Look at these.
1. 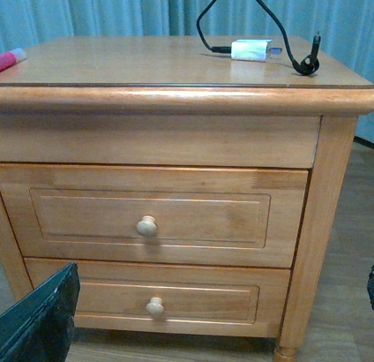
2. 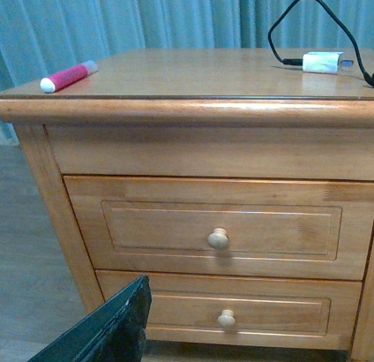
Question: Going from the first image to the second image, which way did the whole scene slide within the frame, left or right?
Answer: right

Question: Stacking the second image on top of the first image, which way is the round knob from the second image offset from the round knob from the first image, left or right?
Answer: right

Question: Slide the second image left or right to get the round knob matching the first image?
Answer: left

